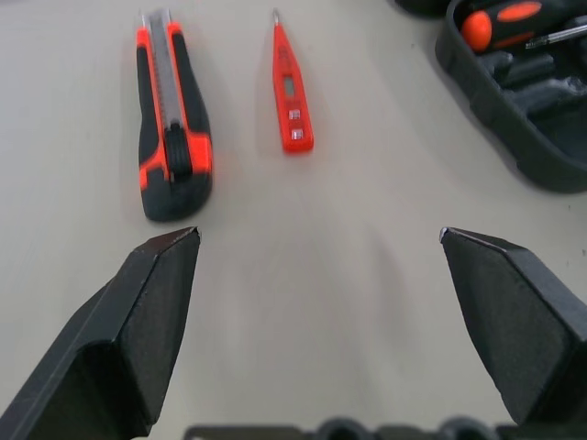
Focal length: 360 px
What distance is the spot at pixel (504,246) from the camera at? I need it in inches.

3.1

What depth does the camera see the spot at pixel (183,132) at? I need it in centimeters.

18.9

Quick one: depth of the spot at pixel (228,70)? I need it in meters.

0.226

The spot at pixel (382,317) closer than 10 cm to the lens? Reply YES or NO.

NO

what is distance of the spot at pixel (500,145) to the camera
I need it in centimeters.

20.2

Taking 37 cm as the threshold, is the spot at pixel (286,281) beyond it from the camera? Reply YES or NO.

NO

